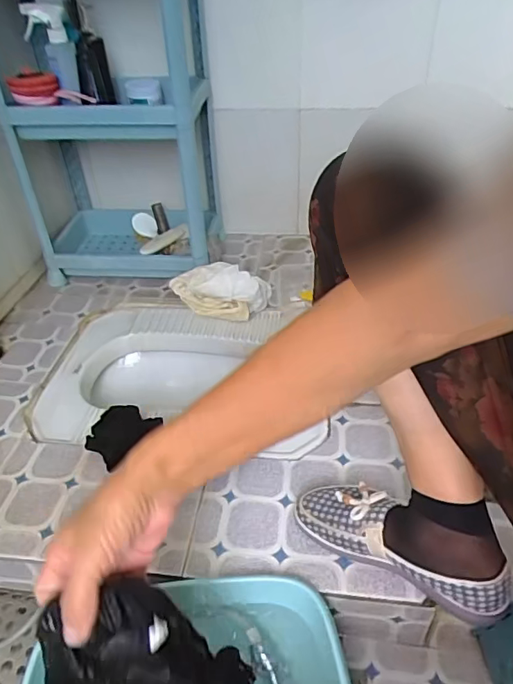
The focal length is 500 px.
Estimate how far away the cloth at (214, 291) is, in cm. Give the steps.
Edge pixels: (169, 282), (269, 301)
Real size ≈ 20.4 cm
Size in pixels = √((269 − 169)² + (301 − 282)²) = 102 px
Depth = focal length × real size / size in pixels = 500 × 20.4 / 102 = 100.0 cm
